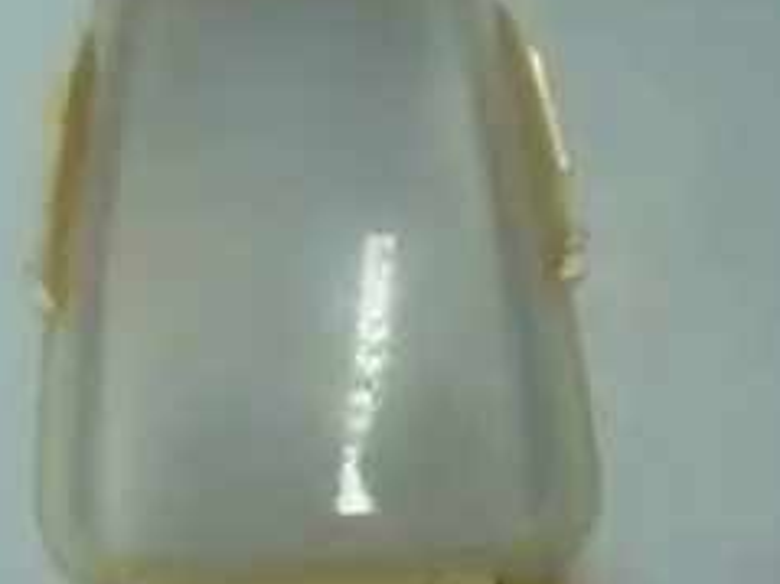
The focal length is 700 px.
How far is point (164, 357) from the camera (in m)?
0.145
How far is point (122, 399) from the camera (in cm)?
14.2
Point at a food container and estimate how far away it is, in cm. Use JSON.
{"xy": [314, 376], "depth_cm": 14.3}
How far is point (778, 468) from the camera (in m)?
0.131
